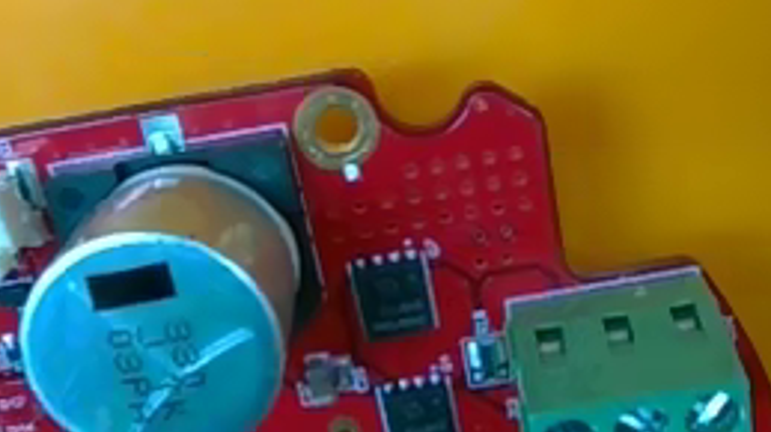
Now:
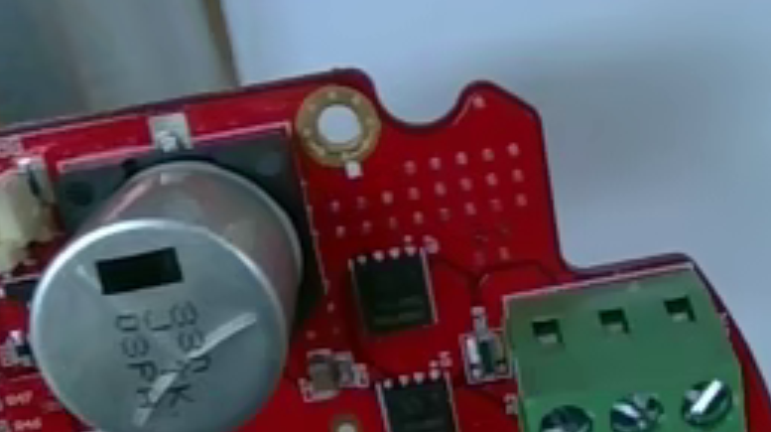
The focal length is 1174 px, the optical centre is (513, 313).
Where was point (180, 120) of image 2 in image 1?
moved
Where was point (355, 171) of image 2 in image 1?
moved
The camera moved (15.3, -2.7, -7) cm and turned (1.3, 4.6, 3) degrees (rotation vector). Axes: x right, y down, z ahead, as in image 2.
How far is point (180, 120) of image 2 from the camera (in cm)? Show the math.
Same point in image 1: it moved, so can't triangulate
Estimated depth ≈ 9.5 cm
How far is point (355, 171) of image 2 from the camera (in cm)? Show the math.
Same point in image 1: it moved, so can't triangulate
Estimated depth ≈ 9.7 cm
